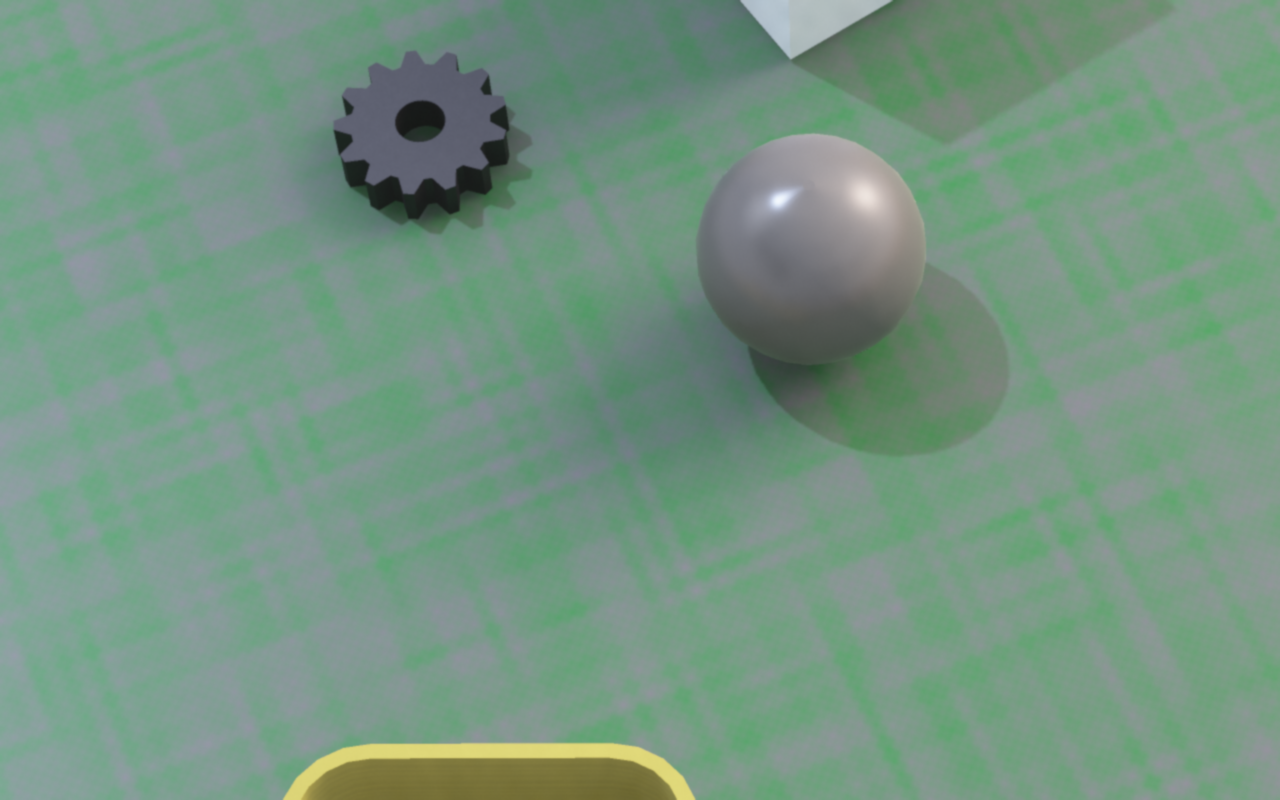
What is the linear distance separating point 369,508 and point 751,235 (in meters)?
0.089

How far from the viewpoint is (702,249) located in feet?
2.343

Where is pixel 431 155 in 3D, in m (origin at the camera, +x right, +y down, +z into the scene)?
(-0.040, -0.047, 0.752)

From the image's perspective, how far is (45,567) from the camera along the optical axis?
0.720 meters

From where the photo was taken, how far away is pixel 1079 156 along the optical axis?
29.69 inches

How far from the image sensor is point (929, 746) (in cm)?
69.2

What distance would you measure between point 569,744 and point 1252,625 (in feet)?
0.423

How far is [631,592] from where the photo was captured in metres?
0.711

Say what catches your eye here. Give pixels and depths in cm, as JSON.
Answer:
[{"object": "ball", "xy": [810, 249], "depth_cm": 70.0}]

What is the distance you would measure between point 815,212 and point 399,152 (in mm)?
95

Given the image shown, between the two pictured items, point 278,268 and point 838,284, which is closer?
point 838,284

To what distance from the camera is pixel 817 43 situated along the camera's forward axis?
0.770m

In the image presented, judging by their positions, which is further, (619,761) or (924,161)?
(924,161)

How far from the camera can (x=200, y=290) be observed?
749 mm

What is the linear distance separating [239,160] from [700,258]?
0.104 m

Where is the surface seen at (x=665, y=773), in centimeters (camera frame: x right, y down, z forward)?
(0.4, 6.4, 66.2)

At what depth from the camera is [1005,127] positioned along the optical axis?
2.489 ft

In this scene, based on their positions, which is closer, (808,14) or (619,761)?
(619,761)
